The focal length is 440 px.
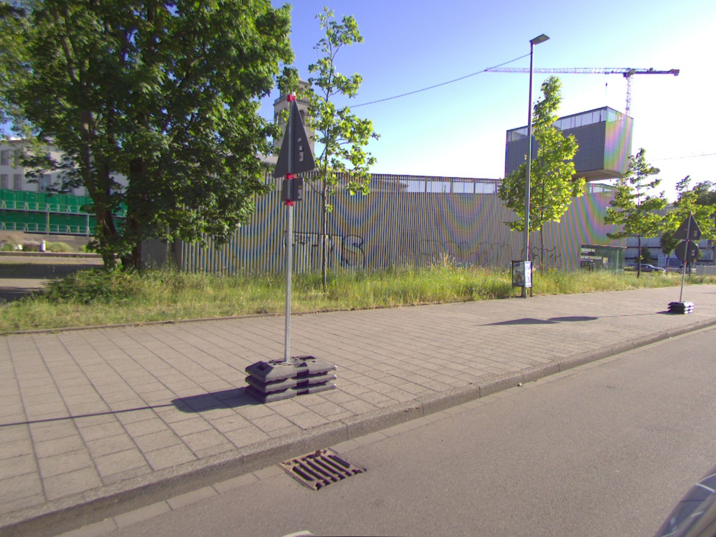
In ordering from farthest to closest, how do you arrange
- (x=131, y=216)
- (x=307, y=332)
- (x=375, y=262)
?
(x=375, y=262) > (x=131, y=216) > (x=307, y=332)

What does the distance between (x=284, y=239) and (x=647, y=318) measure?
45.0 ft

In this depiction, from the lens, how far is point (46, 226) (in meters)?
62.9

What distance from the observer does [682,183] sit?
3494 cm

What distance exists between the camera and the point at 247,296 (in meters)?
10.7

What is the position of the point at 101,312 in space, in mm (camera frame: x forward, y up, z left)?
(8324, -799, 4833)

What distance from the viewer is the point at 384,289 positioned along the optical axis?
12231 mm

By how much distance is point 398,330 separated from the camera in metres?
8.27

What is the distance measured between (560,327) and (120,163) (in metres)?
12.3

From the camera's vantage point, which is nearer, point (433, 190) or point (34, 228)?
point (433, 190)

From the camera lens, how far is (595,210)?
3502cm

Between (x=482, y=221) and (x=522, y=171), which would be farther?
(x=482, y=221)

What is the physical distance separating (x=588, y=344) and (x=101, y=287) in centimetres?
1011

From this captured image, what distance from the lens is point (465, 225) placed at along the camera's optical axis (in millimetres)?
26480

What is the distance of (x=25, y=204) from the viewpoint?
61.4 m

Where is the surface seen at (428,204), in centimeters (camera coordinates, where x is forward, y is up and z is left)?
(2465, 340, -390)

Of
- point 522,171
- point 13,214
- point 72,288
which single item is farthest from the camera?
point 13,214

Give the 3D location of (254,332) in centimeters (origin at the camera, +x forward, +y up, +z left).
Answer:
(748, -104, 174)

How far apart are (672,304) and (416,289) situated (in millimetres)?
9305

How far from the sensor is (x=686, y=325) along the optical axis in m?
10.5

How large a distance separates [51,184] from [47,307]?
333 centimetres

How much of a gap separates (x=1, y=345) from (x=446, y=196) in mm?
22435

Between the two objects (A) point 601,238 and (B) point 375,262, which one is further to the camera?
(A) point 601,238
